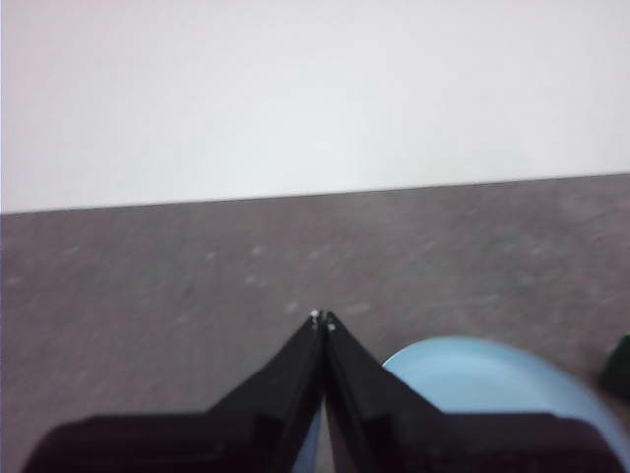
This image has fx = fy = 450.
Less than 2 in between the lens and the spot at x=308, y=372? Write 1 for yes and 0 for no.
0
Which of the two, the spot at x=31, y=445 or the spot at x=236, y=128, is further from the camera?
the spot at x=236, y=128
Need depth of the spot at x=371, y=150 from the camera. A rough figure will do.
about 33 in
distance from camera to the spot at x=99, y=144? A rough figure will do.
about 28 in
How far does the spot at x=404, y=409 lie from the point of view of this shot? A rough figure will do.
about 3 in
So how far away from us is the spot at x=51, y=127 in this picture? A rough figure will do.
about 26 in
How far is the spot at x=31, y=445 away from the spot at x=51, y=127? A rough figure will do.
about 19 in
